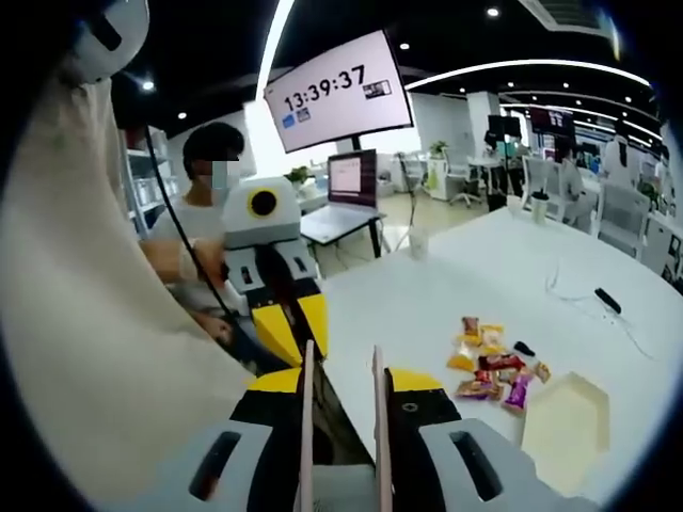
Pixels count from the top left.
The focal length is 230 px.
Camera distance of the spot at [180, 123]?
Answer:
274.4 cm
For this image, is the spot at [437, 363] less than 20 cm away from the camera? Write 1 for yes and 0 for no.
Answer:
0
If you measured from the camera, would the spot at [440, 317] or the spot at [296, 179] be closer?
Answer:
the spot at [440, 317]
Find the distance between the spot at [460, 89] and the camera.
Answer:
386.9 cm
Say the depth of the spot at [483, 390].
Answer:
26.4 cm
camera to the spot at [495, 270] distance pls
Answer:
55.0 cm
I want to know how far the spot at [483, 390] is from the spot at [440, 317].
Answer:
21.3 cm
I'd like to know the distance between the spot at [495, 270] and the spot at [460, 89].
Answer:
610.1 cm
